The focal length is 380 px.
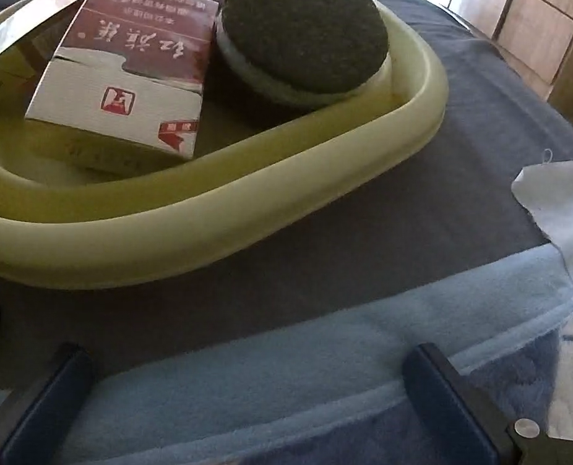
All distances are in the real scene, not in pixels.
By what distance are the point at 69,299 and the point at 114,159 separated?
54 millimetres

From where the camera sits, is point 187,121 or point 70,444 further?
point 187,121

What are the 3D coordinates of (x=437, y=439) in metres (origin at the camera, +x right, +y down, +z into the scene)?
(0.043, 0.057, 0.089)

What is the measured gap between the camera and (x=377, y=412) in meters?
0.11

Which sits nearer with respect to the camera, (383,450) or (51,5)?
(383,450)

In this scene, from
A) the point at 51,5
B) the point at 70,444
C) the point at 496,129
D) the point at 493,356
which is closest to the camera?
the point at 70,444

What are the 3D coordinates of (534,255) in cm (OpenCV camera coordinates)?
(11.4, 1.1, 14.9)

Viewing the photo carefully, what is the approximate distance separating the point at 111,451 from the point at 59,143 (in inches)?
4.12

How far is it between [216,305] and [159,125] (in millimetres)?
65

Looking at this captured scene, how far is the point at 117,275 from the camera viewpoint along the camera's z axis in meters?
0.10

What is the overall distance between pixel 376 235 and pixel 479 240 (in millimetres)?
51

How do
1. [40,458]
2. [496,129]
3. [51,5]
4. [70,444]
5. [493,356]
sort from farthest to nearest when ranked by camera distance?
1. [496,129]
2. [51,5]
3. [493,356]
4. [70,444]
5. [40,458]

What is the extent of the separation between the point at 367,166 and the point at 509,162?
0.392 ft

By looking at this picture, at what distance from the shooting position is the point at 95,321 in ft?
0.39

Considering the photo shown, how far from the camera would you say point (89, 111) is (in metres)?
0.11

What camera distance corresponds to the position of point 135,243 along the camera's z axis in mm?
101

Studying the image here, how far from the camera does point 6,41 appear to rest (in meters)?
0.14

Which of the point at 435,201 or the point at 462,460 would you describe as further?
the point at 435,201

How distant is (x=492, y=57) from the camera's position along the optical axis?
261mm

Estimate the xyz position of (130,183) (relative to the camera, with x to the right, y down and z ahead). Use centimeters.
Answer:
(-5.2, -1.6, 11.9)

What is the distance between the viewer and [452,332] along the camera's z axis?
12.5cm

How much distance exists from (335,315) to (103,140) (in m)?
0.10

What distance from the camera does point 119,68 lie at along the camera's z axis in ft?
0.40
